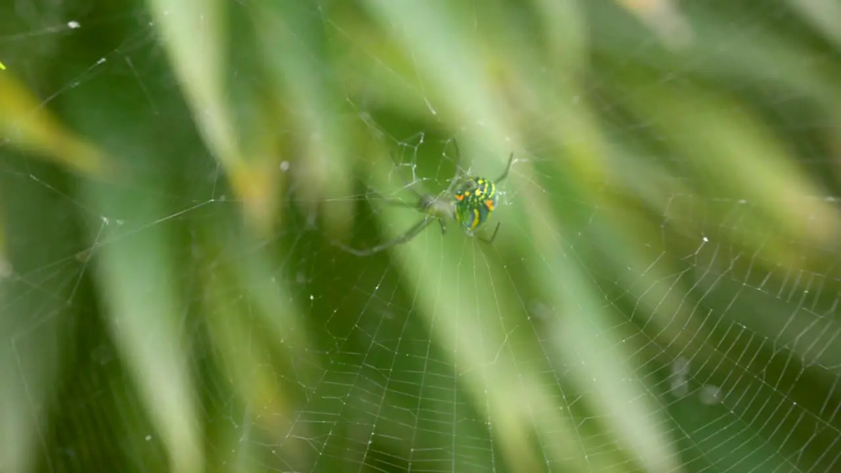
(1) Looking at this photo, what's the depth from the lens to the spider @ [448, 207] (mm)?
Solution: That's 68 millimetres.
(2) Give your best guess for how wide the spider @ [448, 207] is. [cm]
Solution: I'd put it at 1 centimetre.
